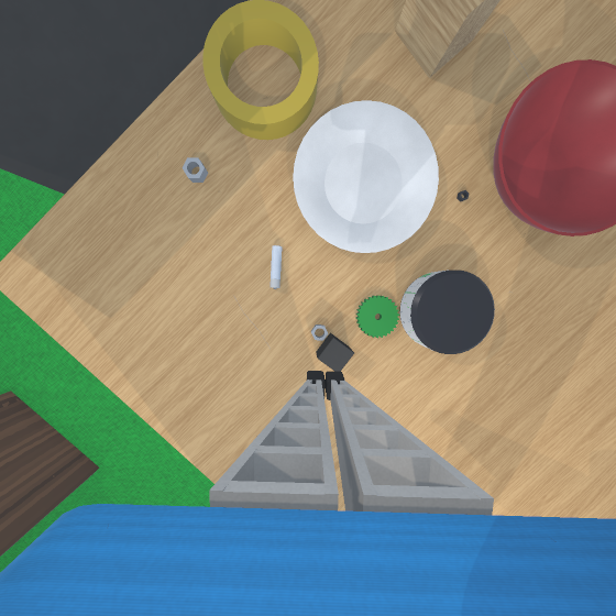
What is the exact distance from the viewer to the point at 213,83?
0.728 feet

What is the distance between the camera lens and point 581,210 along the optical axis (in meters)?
0.247

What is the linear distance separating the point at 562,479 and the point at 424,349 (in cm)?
24.0

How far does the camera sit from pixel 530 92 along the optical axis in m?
0.221

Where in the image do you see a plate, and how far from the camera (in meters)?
[365, 176], 0.252 meters

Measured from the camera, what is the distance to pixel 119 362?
0.866 ft

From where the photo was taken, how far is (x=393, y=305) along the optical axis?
0.854ft

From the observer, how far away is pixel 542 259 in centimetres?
26.8

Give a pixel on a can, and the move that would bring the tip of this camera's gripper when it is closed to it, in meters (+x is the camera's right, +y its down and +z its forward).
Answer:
(448, 311), offset (0.127, -0.041, 0.087)

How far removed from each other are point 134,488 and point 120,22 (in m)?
1.735

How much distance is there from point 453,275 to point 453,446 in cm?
20.4

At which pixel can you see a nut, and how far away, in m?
(325, 332), 0.259 m

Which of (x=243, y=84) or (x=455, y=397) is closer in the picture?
(x=243, y=84)

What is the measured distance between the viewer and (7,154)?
0.432 m

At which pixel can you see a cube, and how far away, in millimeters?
(334,353), 242 millimeters

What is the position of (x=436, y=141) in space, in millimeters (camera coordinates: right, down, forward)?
(136, -177, 255)

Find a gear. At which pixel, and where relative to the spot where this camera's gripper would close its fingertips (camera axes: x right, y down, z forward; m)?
(384,319), offset (0.073, -0.032, 0.114)

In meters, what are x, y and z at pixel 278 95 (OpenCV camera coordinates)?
(-0.030, -0.219, 0.247)

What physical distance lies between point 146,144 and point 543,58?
424 millimetres

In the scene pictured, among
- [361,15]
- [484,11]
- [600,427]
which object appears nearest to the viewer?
[484,11]

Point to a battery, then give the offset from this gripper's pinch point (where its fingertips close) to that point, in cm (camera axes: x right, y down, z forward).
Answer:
[275,266], offset (-4.4, -8.8, 10.3)

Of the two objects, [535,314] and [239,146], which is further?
[535,314]

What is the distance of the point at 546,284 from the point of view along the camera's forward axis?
27.1 centimetres
